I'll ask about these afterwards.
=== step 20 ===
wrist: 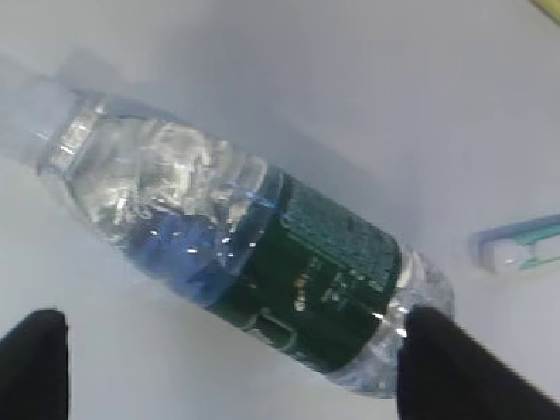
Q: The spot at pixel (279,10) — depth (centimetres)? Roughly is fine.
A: 30
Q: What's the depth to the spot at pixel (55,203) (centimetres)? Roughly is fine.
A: 28
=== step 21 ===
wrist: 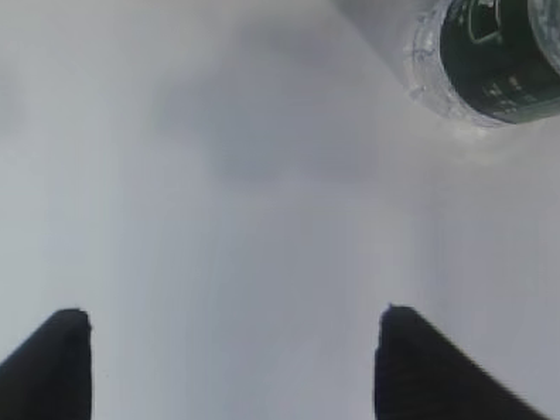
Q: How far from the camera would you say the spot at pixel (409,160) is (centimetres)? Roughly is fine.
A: 28
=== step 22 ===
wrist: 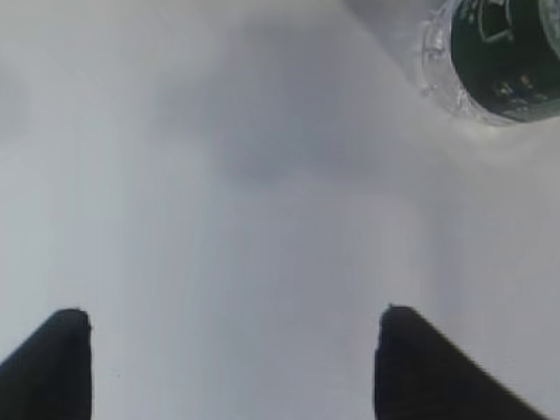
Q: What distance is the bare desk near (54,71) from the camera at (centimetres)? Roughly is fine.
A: 24
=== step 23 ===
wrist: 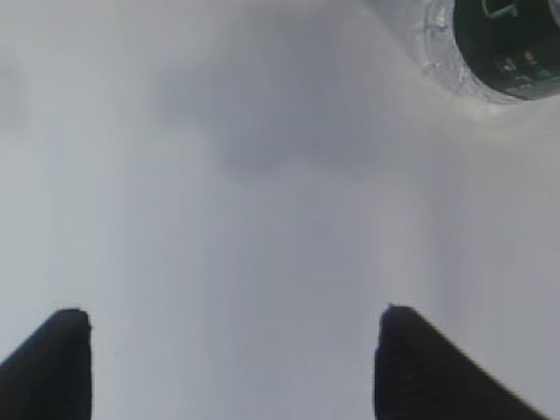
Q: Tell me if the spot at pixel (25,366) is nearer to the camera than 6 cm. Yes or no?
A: No
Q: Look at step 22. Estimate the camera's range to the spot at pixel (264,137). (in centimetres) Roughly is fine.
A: 26
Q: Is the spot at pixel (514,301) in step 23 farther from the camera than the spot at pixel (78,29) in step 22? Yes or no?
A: Yes
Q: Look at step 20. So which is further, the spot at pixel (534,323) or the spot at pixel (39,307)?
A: spot at pixel (534,323)
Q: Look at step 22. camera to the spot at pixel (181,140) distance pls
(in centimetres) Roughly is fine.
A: 25
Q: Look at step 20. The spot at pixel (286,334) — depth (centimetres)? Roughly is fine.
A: 25
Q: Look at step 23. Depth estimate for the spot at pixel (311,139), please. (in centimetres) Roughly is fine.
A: 26
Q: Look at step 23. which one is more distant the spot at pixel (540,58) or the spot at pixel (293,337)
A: spot at pixel (293,337)
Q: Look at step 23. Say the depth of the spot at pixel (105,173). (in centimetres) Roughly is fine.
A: 24
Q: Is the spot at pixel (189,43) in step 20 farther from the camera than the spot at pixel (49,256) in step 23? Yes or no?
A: Yes
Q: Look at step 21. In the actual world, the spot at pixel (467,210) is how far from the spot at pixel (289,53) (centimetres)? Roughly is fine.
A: 10
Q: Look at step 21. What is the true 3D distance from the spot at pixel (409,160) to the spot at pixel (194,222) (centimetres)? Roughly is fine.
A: 9
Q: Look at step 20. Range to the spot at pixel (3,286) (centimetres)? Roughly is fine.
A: 27
